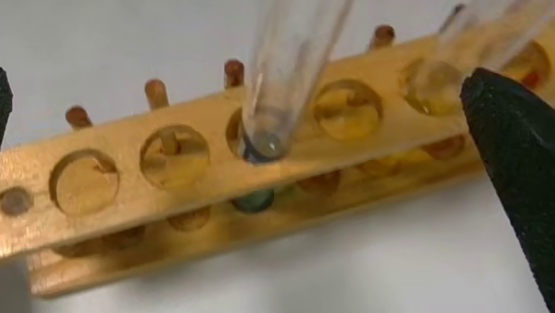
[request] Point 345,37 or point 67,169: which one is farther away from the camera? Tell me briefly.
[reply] point 345,37
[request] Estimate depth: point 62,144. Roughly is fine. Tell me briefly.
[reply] Estimated at 19cm.
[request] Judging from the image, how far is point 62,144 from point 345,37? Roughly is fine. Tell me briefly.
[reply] Roughly 17cm in a straight line.
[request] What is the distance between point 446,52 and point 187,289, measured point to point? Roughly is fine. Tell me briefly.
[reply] Best guess: 15cm.
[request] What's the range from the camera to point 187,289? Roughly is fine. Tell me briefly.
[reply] It's roughly 26cm from the lens.
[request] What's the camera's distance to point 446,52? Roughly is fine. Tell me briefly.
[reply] I'd say 22cm.
